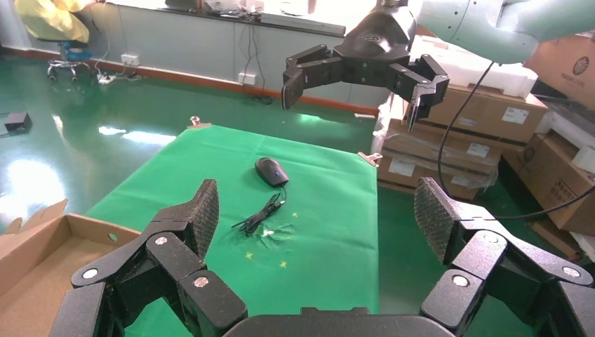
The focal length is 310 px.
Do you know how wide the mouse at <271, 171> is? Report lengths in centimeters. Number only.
6.2
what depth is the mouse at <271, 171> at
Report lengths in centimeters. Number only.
77.4
